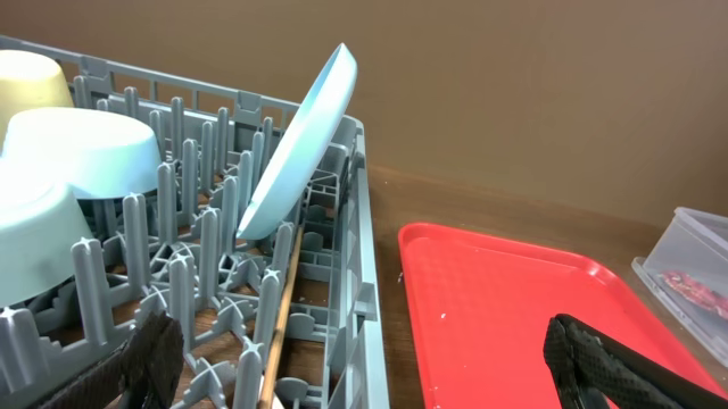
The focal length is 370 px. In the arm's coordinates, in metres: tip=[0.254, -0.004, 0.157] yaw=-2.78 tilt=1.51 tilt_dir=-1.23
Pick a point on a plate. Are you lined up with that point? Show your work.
Plate: at (298, 143)
Spot straight below the gripper: below the picture
Error right in the picture ≈ -0.037 m
Error up in the picture ≈ 0.156 m
Picture right, in the arm's axes = (cos(yaw), sin(yaw)) = (cos(-2.78), sin(-2.78)) = (-0.935, -0.354)
Picture up, in the arm's axes = (-sin(yaw), cos(yaw)) = (0.354, -0.935)
Move = error right × picture right + error up × picture up = -0.037 × (-0.935, -0.354) + 0.156 × (0.354, -0.935) = (0.090, -0.133) m
Target = tip + move = (0.254, -0.004) + (0.090, -0.133) = (0.344, -0.137) m
Distance to move = √(0.090² + (-0.133)²) = 0.161 m
Lined up (within 0.02 m)? 0.161 ≥ 0.02, so no
